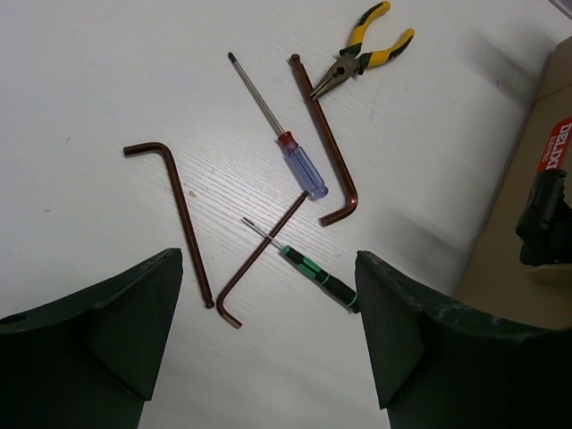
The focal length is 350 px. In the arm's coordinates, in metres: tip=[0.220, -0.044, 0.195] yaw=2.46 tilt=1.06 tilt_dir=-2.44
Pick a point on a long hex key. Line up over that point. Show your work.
Long hex key: at (320, 122)
Where the gripper would land: (210, 262)
Offset right in the picture ~ 0.106 m
Offset up in the picture ~ 0.144 m
Picture right, in the arm's axes = (cos(yaw), sin(yaw)) = (cos(2.46), sin(2.46)) = (-0.777, 0.630)
Picture up, in the arm's axes = (-sin(yaw), cos(yaw)) = (-0.630, -0.777)
Move = offset right * picture right + offset up * picture up = 0.106 * (-0.777, 0.630) + 0.144 * (-0.630, -0.777) = (-0.173, -0.045) m
Goal = tip + move = (0.220, -0.044) + (-0.173, -0.045) = (0.047, -0.089) m
Length of the move = sqrt((-0.173)**2 + (-0.045)**2) = 0.179 m
Lined up already (within 0.02 m)? 0.179 >= 0.02, so no
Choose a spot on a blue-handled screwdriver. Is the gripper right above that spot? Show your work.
Blue-handled screwdriver: at (308, 176)
Where the gripper would land: (210, 262)
Offset right in the picture ~ 0.091 m
Offset up in the picture ~ 0.085 m
Picture right, in the arm's axes = (cos(yaw), sin(yaw)) = (cos(2.46), sin(2.46)) = (-0.777, 0.630)
Picture up, in the arm's axes = (-sin(yaw), cos(yaw)) = (-0.630, -0.777)
Move = offset right * picture right + offset up * picture up = 0.091 * (-0.777, 0.630) + 0.085 * (-0.630, -0.777) = (-0.124, -0.009) m
Goal = tip + move = (0.220, -0.044) + (-0.124, -0.009) = (0.096, -0.053) m
Length of the move = sqrt((-0.124)**2 + (-0.009)**2) = 0.124 m
Lined up (within 0.02 m)? 0.124 >= 0.02, so no
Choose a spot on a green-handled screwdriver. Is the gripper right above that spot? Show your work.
Green-handled screwdriver: at (334, 286)
Where the gripper would land: (210, 262)
Offset right in the picture ~ 0.119 m
Offset up in the picture ~ -0.022 m
Picture right, in the arm's axes = (cos(yaw), sin(yaw)) = (cos(2.46), sin(2.46)) = (-0.777, 0.630)
Picture up, in the arm's axes = (-sin(yaw), cos(yaw)) = (-0.630, -0.777)
Move = offset right * picture right + offset up * picture up = 0.119 * (-0.777, 0.630) + (-0.022) * (-0.630, -0.777) = (-0.079, 0.092) m
Goal = tip + move = (0.220, -0.044) + (-0.079, 0.092) = (0.141, 0.048) m
Length of the move = sqrt((-0.079)**2 + 0.092**2) = 0.121 m
Lined up (within 0.02 m)? 0.121 >= 0.02, so no
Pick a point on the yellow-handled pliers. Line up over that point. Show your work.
Yellow-handled pliers: at (350, 64)
Where the gripper would land: (210, 262)
Offset right in the picture ~ 0.136 m
Offset up in the picture ~ 0.208 m
Picture right, in the arm's axes = (cos(yaw), sin(yaw)) = (cos(2.46), sin(2.46)) = (-0.777, 0.630)
Picture up, in the arm's axes = (-sin(yaw), cos(yaw)) = (-0.630, -0.777)
Move = offset right * picture right + offset up * picture up = 0.136 * (-0.777, 0.630) + 0.208 * (-0.630, -0.777) = (-0.237, -0.076) m
Goal = tip + move = (0.220, -0.044) + (-0.237, -0.076) = (-0.017, -0.120) m
Length of the move = sqrt((-0.237)**2 + (-0.076)**2) = 0.249 m
Lined up already (within 0.02 m)? 0.249 >= 0.02, so no
